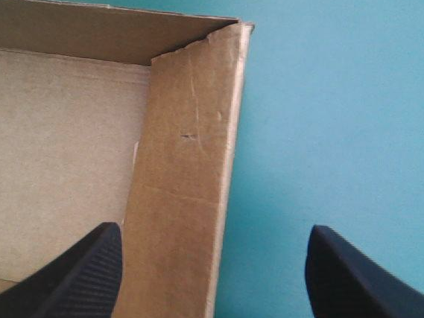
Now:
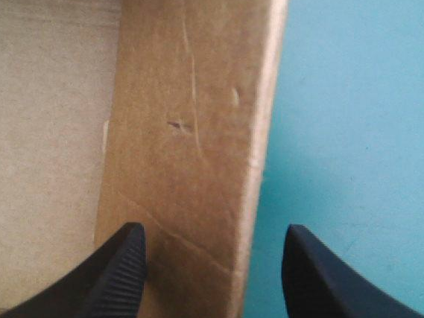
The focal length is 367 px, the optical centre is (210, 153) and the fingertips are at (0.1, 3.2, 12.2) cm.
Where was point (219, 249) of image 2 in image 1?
[211, 194]
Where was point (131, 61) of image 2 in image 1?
[156, 103]
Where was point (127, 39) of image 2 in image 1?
[154, 91]
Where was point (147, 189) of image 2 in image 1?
[166, 177]
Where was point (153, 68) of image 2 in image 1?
[172, 106]
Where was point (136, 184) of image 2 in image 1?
[159, 176]
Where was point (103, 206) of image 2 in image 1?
[133, 198]
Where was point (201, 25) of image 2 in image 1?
[201, 82]
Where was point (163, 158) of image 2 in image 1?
[178, 156]
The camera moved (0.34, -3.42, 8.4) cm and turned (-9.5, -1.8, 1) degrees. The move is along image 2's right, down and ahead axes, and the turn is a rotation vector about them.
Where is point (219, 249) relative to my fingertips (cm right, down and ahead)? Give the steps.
Same point in image 1: (211, 194)
Lens distortion: small
Corrected for the turn = (211, 194) rotated by (9.5, 1.8, -1) degrees = (223, 133)
Disparity in y = 133 − 249 = -116 px
Pixels from centre = 133 − 153 = -20 px
Depth = (focal length × move down − pixels from centre × move ahead) / disparity = (367 × (-3.42) − (-20) × 8.4) / (-116) = (-1255.14 − (-168)) / (-116) = -1087.14 / (-116) = 9.4 cm
Right of the camera = (x − centre x) × depth / focal length = (219 − 210) × 9.4 / 367 = 0.2 cm
Down from the camera = (y − centre y) × depth / focal length = (249 − 153) × 9.4 / 367 = 2.5 cm
Offset = (right, down, depth) − fingertips = (0.2, 2.5, 9.4) − (0.1, 3.2, 12.2) = (0.1, -0.7, -2.8) cm
Would the fingertips close on that exact spot? maybe
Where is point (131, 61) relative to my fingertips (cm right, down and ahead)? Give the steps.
Same point in image 1: (156, 103)
Lens distortion: small
Corrected for the turn = (156, 103) rotated by (9.5, 1.8, -1) degrees = (165, 40)
Disparity in x = 165 − 131 = 34 px
Pixels from centre = 165 − 210 = -45 px
Depth = (focal length × move right − pixels from centre × move ahead) / disparity = (367 × 0.34 − (-45) × 8.4) / 34 = (124.78 − (-378)) / 34 = 502.78 / 34 = 14.8 cm
Right of the camera = (x − centre x) × depth / focal length = (131 − 210) × 14.8 / 367 = -3.2 cm
Down from the camera = (y − centre y) × depth / focal length = (61 − 153) × 14.8 / 367 = -3.7 cm
Offset = (right, down, depth) − fingertips = (-3.2, -3.7, 14.8) − (0.1, 3.2, 12.2) = (-3.3, -6.9, 2.6) cm
Would the fingertips close on that exact spot? no
